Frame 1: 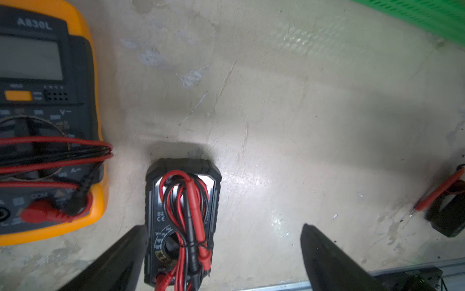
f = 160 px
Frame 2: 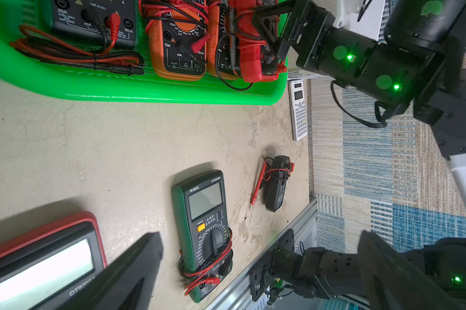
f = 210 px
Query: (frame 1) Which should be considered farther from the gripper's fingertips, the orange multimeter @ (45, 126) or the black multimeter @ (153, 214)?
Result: The orange multimeter.
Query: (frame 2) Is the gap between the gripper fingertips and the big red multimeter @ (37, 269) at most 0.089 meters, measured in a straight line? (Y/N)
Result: N.
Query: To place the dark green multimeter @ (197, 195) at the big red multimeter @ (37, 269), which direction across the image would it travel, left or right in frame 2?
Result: Left.
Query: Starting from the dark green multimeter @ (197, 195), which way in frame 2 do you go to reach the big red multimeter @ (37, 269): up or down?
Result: Down.
